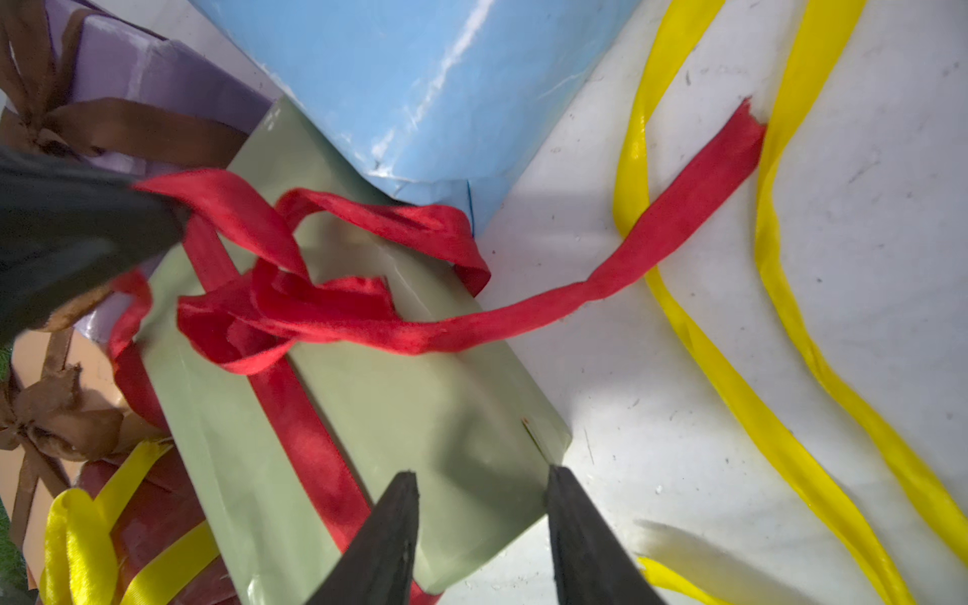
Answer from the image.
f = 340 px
Input: To shift a zoomed-in viewing window from the yellow ribbon at (78, 578) over to the red ribbon at (277, 301), would the window move right or left?
Output: right
Input: If the image were flipped vertically, which would be further left, the yellow ribbon at (78, 578) or the red ribbon at (277, 301)?
Output: the yellow ribbon
Input: In top-left-origin pixel coordinates, is the y of the red ribbon at (277, 301) minus the y of the yellow ribbon at (78, 578) negative or positive?
Output: negative
